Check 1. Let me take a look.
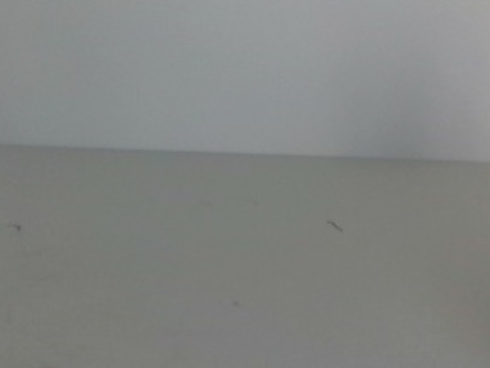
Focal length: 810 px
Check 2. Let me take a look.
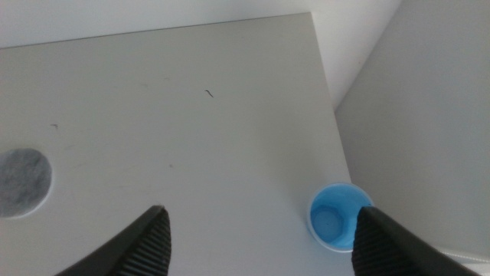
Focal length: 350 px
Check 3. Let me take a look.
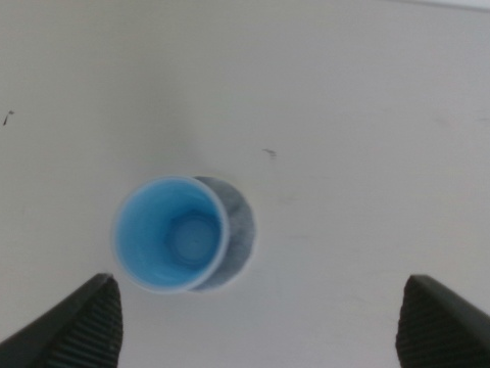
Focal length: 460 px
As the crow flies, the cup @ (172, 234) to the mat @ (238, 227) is 5 centimeters.
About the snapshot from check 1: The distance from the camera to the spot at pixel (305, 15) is 60 centimeters.
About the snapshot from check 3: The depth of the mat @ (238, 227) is 36 centimeters.
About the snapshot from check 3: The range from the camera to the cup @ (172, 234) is 36 centimeters.
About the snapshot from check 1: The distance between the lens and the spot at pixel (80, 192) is 57 centimeters.
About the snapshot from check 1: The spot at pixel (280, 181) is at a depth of 60 centimeters.
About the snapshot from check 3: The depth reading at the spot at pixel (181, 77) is 37 centimeters.
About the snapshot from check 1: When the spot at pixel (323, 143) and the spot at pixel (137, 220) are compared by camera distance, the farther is the spot at pixel (323, 143).
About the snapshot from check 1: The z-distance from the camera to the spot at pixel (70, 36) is 61 centimeters.
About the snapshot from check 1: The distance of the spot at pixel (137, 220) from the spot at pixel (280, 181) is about 12 centimeters.
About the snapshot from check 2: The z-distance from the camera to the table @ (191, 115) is 48 centimeters.
